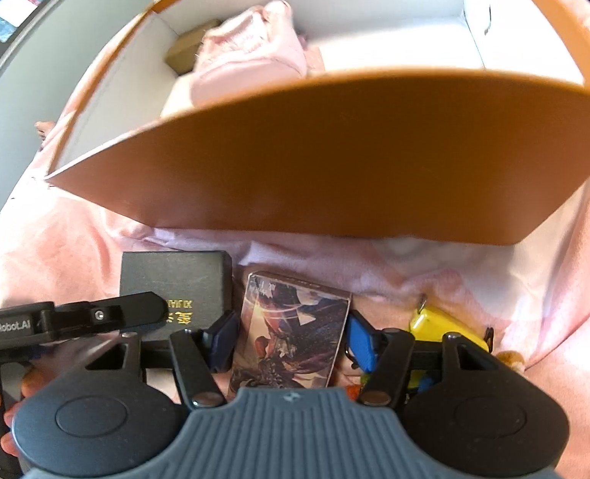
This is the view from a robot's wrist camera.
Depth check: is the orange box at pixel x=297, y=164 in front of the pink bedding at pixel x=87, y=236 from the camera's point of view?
yes
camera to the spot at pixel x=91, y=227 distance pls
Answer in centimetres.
25.4 centimeters
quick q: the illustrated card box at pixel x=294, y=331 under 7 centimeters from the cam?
no
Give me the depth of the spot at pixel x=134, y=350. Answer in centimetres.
7.1 centimeters
